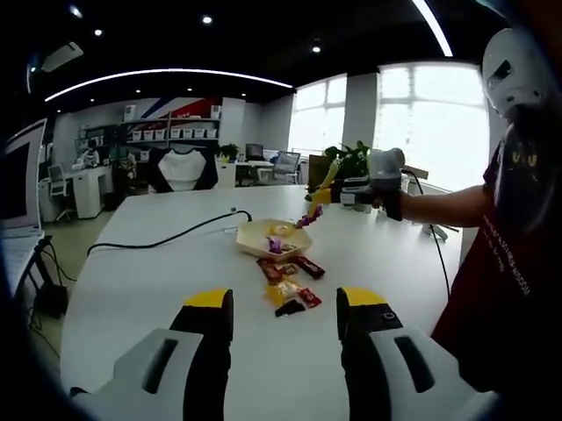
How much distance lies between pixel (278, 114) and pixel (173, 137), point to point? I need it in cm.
~281.5 cm
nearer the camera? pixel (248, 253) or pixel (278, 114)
Pixel (248, 253) is nearer.
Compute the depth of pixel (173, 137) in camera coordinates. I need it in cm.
Roughly 377.1 cm.
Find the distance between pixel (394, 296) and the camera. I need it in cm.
Approximately 31.4 cm.
